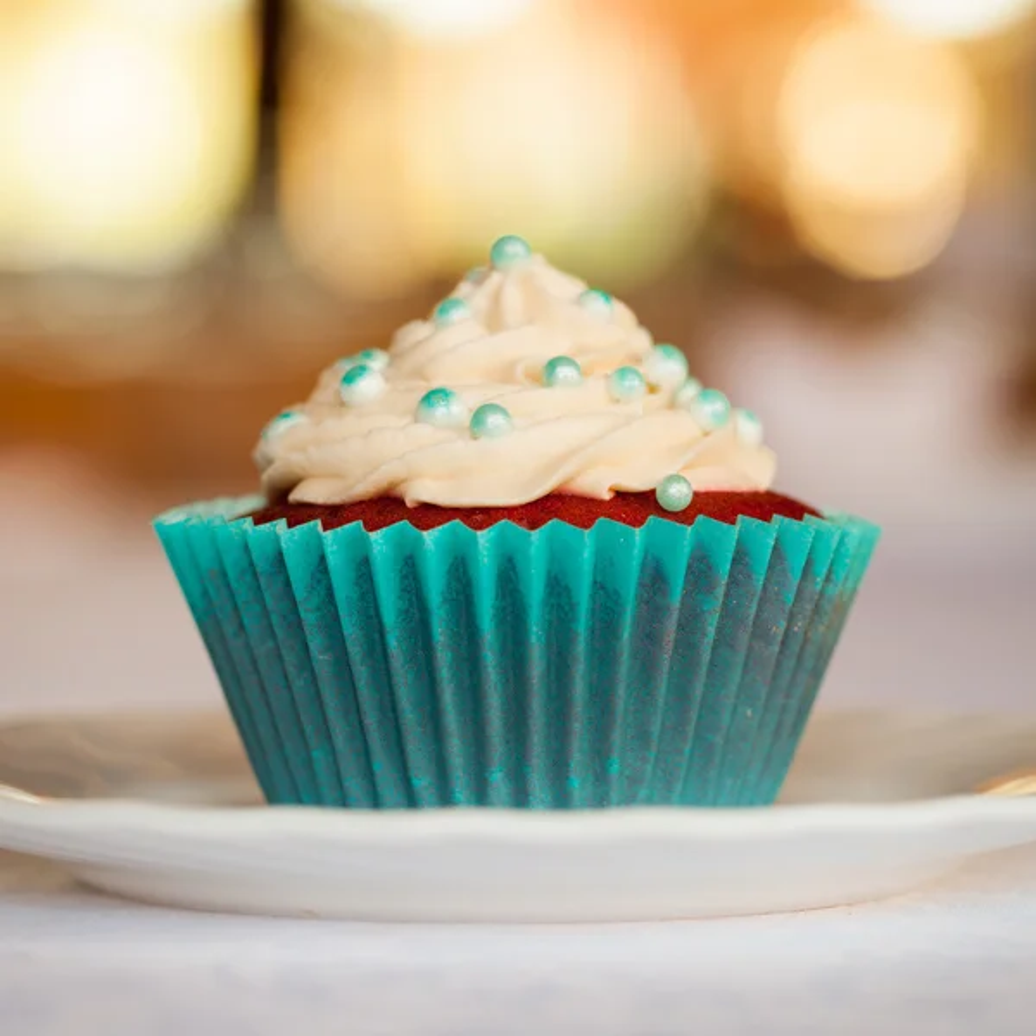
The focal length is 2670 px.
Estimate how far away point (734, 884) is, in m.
0.223
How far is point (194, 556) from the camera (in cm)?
26.6
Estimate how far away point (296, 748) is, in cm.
26.5
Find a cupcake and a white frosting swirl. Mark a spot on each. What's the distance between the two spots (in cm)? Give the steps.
Cupcake: at (518, 568), depth: about 24.8 cm
White frosting swirl: at (536, 411), depth: about 26.1 cm
Gap across the image: about 1.5 cm
Depth gap = 26.1 - 24.8 = 1.3 cm
Straight-line distance = sqrt(gap across the image^2 + depth gap^2) = sqrt(1.5^2 + 1.3^2) = 2.0 cm
